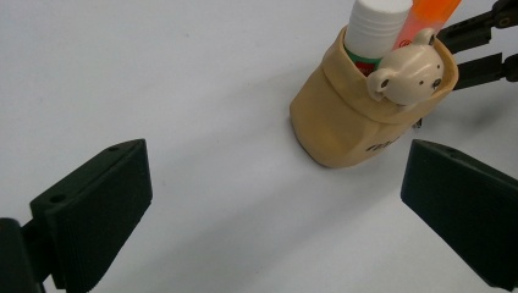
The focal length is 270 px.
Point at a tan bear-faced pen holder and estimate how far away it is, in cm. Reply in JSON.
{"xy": [347, 125], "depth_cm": 15.8}
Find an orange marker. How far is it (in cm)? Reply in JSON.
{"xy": [430, 14], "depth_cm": 15.0}
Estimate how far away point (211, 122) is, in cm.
19.7
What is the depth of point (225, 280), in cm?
15.0
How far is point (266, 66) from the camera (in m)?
0.235
